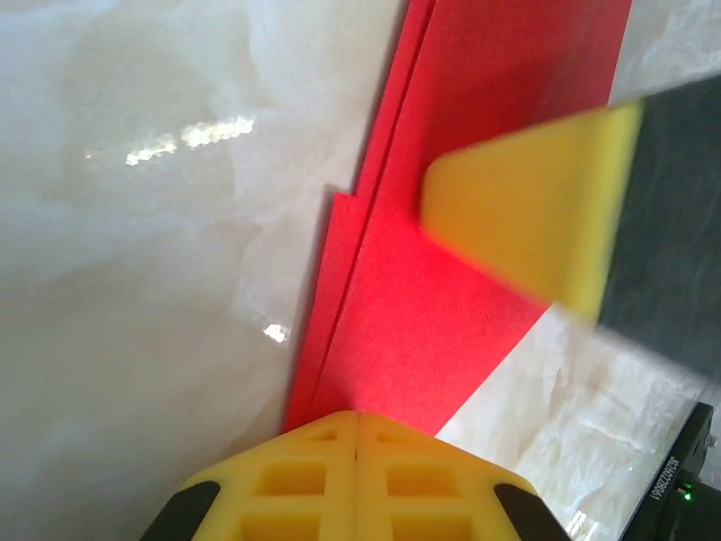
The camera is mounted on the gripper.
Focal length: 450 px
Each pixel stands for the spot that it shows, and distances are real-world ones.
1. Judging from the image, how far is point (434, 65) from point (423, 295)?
1.9 inches
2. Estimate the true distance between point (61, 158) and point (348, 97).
1.8 inches
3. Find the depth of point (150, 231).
2.5 inches
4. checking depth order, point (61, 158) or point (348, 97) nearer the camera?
Point (61, 158)
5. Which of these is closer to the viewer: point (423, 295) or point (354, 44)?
Point (354, 44)
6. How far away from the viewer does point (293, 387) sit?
3.3 inches
